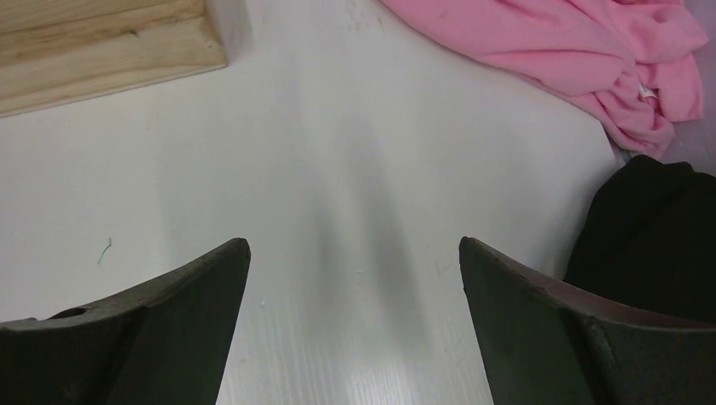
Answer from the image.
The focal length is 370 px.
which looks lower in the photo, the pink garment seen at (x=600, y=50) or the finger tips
In the photo, the finger tips appear lower than the pink garment seen at (x=600, y=50).
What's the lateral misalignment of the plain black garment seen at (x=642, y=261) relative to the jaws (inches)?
Roughly 6.1 in right.
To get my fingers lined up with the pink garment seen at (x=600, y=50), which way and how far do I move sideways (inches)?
I'd say 7.1 in right.
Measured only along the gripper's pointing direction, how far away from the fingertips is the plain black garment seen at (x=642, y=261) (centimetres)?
1.8 cm along the approach axis.
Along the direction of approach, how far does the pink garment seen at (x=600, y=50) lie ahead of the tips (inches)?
The pink garment seen at (x=600, y=50): 6.7 in.
